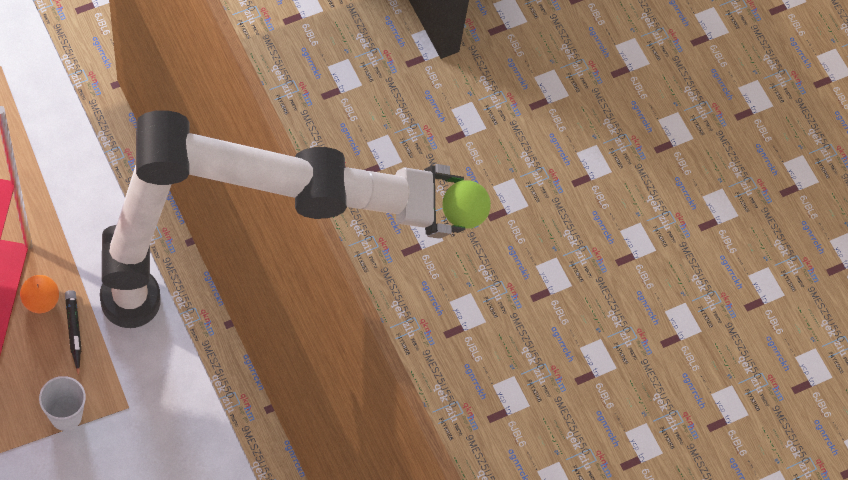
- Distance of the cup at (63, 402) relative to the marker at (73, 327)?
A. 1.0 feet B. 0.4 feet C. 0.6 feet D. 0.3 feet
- B
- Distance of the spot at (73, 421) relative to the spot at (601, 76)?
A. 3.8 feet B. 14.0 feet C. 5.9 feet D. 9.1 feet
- C
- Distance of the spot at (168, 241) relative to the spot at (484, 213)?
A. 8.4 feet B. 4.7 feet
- B
